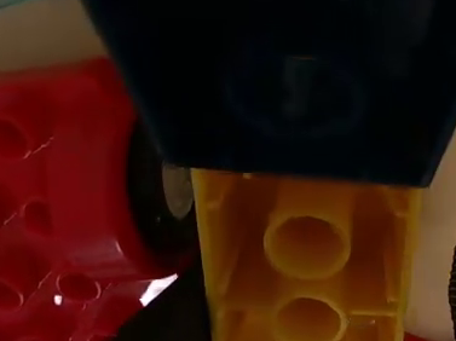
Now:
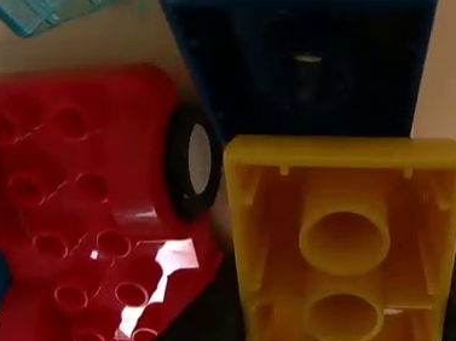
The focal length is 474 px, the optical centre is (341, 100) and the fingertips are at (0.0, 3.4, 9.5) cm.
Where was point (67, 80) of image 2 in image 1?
out of view
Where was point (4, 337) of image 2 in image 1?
out of view
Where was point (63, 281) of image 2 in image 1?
[22, 334]
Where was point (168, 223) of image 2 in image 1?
[138, 259]
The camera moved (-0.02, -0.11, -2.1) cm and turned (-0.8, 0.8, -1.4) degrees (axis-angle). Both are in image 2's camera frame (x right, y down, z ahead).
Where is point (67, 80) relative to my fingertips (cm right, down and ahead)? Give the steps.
Same point in image 1: out of view, so can't triangulate
Depth by eye ≈ 10.2 cm
Right of the camera = (x - centre x) · depth / focal length = (67 - 341) · 10.2 / 474 = -5.9 cm
Down from the camera = (y - centre y) · depth / focal length = (80 - 100) · 10.2 / 474 = -0.4 cm
Offset = (right, down, depth) - fingertips = (-5.9, -0.4, 10.2) - (0.0, 3.4, 9.5) = (-5.9, -3.8, 0.7) cm
Between the fingers? no
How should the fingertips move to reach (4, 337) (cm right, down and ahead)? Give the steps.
Same point in image 1: out of view, so can't triangulate
Depth by eye ≈ 11.9 cm
Right of the camera ≈ -8.6 cm
Down from the camera ≈ 6.1 cm
Offset = (right, down, depth) - fingertips = (-8.6, 6.1, 11.9) - (0.0, 3.4, 9.5) = (-8.6, 2.7, 2.4) cm
Between the fingers? no
